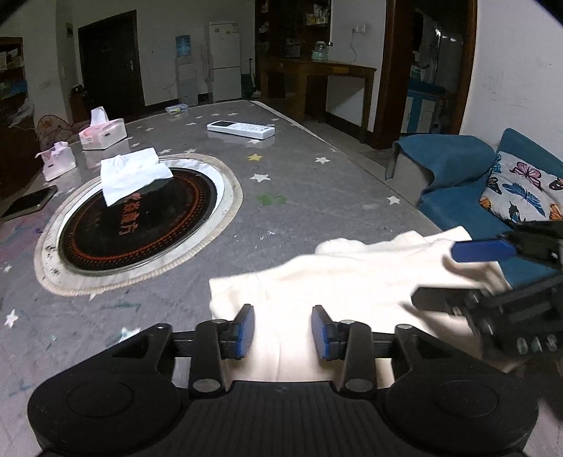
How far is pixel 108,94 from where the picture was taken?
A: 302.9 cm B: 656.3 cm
A
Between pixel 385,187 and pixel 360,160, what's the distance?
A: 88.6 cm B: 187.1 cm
B
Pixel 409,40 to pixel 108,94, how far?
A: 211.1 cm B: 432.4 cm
B
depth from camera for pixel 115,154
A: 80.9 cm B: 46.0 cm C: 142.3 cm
B
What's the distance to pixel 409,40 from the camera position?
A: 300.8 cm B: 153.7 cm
B
